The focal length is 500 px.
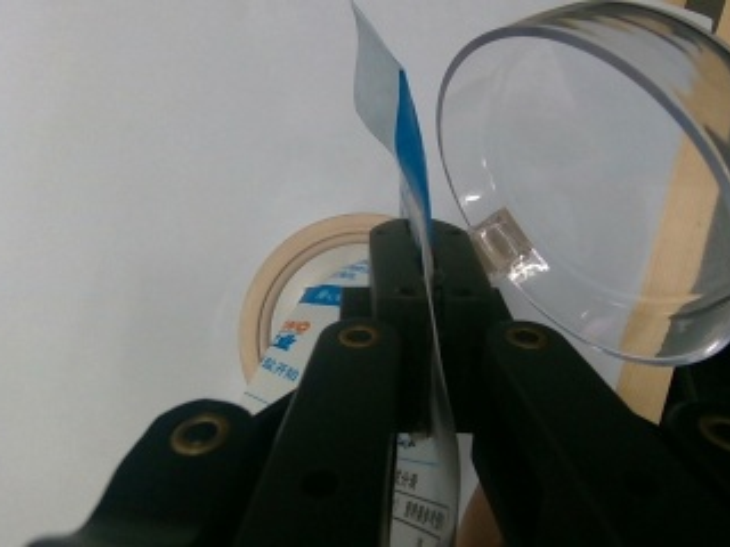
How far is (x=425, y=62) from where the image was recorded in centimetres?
26.1

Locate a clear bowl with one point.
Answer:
[630,172]

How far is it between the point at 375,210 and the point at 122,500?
212 millimetres

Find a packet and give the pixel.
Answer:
[407, 137]

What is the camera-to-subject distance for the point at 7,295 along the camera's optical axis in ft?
0.83

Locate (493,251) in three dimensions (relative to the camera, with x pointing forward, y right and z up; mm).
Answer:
(144, 38, 6)

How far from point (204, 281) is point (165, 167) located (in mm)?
62

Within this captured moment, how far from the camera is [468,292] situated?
0.299ft

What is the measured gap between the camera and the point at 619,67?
0.07 metres

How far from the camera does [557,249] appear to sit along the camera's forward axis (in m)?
0.14

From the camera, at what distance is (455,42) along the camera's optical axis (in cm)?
26.2

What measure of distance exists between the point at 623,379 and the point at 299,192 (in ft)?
0.64

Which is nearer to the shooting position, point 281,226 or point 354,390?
point 354,390

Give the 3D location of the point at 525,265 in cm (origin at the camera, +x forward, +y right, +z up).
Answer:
(14.0, 4.6, 0.2)

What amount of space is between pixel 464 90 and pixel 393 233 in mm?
36

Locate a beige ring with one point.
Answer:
(284,274)

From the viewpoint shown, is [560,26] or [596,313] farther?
[596,313]

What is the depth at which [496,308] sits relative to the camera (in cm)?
8.9

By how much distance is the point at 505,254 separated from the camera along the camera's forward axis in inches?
5.61

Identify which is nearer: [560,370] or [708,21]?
[560,370]
